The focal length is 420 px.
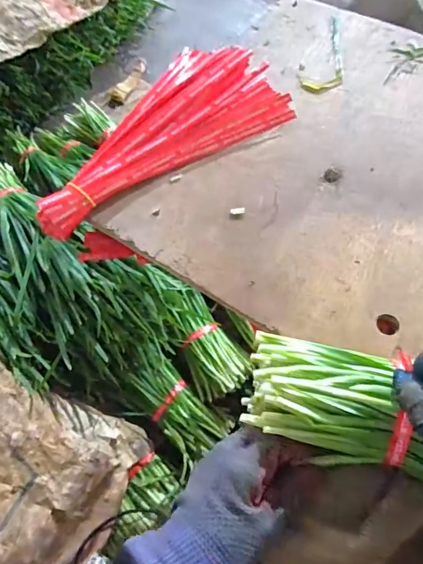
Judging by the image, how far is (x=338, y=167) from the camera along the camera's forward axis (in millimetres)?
493

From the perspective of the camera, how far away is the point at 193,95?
514 millimetres

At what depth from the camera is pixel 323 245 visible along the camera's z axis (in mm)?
452

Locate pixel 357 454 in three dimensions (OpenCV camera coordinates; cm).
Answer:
(10.8, 12.8, 31.1)

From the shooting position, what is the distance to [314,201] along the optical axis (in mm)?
474

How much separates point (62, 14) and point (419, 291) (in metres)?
0.975

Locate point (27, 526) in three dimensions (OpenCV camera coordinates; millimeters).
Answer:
(-230, 308, 526)

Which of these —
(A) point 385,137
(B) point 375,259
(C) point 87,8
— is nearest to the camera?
(B) point 375,259

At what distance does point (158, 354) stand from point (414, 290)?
431 mm

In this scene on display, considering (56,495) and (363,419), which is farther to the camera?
(56,495)

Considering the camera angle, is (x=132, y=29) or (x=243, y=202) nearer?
(x=243, y=202)

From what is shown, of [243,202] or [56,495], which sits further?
[56,495]

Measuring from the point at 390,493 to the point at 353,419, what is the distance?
0.237 feet

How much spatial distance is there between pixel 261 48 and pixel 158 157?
24.5 cm

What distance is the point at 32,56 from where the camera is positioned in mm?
927

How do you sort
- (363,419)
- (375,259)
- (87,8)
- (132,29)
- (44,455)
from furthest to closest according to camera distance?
(132,29), (87,8), (44,455), (375,259), (363,419)

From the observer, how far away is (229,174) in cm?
50.0

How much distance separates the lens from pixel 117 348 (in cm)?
68.5

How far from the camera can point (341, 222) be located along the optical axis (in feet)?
1.517

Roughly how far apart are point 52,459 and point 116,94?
0.908 metres

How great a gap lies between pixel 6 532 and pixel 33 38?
0.939m

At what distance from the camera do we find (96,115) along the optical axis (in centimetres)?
97.8

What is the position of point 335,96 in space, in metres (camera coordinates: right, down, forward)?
(0.163, -0.244, 0.550)
